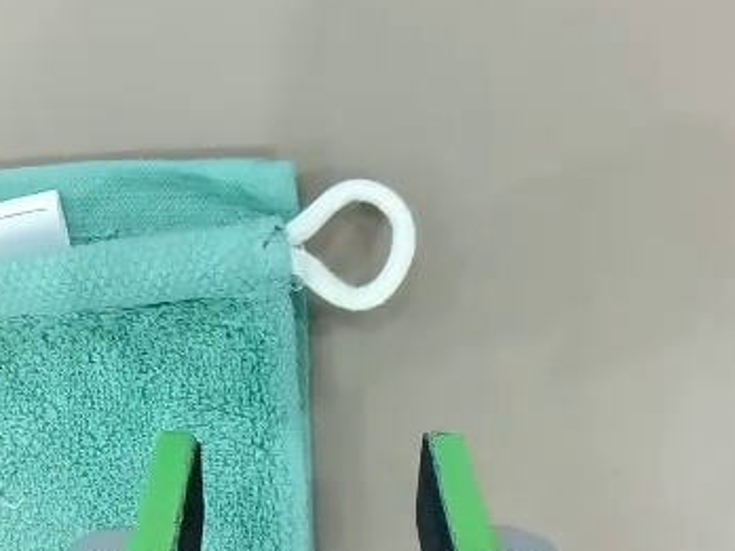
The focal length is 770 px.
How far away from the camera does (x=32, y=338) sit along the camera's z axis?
175 mm

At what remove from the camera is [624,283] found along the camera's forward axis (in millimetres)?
185

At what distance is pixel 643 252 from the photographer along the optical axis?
0.601 ft

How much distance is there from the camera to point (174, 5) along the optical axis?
163 millimetres

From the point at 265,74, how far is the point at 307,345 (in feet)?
0.208

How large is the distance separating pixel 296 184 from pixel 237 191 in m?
0.014

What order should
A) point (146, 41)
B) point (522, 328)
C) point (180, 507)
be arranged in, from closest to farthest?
1. point (180, 507)
2. point (146, 41)
3. point (522, 328)

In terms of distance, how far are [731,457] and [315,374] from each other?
0.121 m

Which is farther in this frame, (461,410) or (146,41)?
(461,410)

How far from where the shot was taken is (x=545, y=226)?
180 mm

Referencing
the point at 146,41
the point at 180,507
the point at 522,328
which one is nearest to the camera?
the point at 180,507

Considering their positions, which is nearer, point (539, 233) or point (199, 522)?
point (199, 522)

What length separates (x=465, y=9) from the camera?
16.9 centimetres

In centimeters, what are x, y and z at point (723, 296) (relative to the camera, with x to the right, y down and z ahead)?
(9.4, 0.6, 18.8)

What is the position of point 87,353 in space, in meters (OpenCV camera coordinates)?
(-0.068, 0.019, 0.177)

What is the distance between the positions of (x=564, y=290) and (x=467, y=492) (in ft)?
0.254

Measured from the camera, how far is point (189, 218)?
0.172 m

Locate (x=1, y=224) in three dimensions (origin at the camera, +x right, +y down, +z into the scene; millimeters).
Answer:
(-88, -12, 169)

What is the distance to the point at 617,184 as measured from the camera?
17.9cm

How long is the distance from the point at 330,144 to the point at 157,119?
0.132 ft

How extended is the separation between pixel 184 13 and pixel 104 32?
1.9 centimetres

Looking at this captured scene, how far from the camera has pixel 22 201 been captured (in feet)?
0.552
